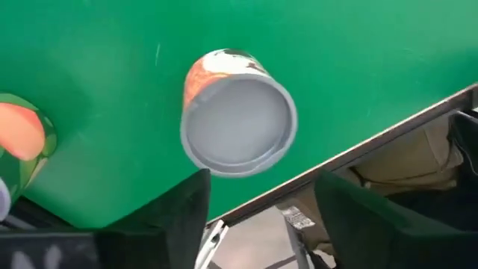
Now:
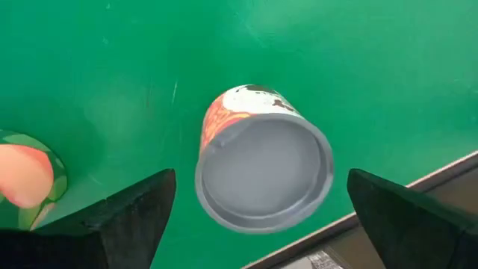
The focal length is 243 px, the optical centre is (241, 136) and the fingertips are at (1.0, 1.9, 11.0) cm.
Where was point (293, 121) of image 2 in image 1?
[264, 81]
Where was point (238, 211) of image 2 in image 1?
[218, 160]
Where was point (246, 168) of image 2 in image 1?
[224, 122]
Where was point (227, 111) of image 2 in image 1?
[207, 72]
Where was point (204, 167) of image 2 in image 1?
[188, 121]
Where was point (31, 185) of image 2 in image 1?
[26, 141]
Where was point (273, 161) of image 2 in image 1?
[247, 116]
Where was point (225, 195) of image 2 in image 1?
[206, 146]
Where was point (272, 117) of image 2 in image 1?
[247, 77]
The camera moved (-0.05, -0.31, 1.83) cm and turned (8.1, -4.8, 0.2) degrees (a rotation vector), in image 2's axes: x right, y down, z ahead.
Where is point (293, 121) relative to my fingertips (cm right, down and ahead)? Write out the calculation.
Match in image 1: (264, 81)
Lens distortion: small
Corrected for the turn = (264, 81) rotated by (-8.1, 4.8, -0.2) degrees = (284, 116)
Disparity in x = 284 − 293 = -9 px, too small to triangulate
Estimated depth ≈ 9.2 cm
Right of the camera = (x − centre x) × depth / focal length = (293 − 241) × 9.2 / 243 = 2.0 cm
Down from the camera = (y − centre y) × depth / focal length = (121 − 136) × 9.2 / 243 = -0.6 cm
From the fingertips = (right, down, depth) − fingertips = (2.0, -0.6, 9.2) − (1.0, 1.9, 11.0) = (1.0, -2.5, -1.8) cm
Between the fingers? no
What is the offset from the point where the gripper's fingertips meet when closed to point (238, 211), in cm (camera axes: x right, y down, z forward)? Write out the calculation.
Match in image 1: (218, 160)
Lens distortion: small
Corrected for the turn = (218, 160) rotated by (-8.1, 4.8, -0.2) degrees = (238, 195)
Disparity in y = 195 − 211 = -16 px
Pixels from centre = 195 − 136 = 59 px
Depth = (focal length × move down − pixels from centre × move ahead) / disparity = (243 × (-0.31) − 59 × 1.83) / (-16) = (-75.33 − 107.97) / (-16) = -183.3 / (-16) = 11.5 cm
Right of the camera = (x − centre x) × depth / focal length = (238 − 241) × 11.5 / 243 = -0.1 cm
Down from the camera = (y − centre y) × depth / focal length = (211 − 136) × 11.5 / 243 = 3.5 cm
From the fingertips = (right, down, depth) − fingertips = (-0.1, 3.5, 11.5) − (1.0, 1.9, 11.0) = (-1.1, 1.6, 0.5) cm
Between the fingers? maybe
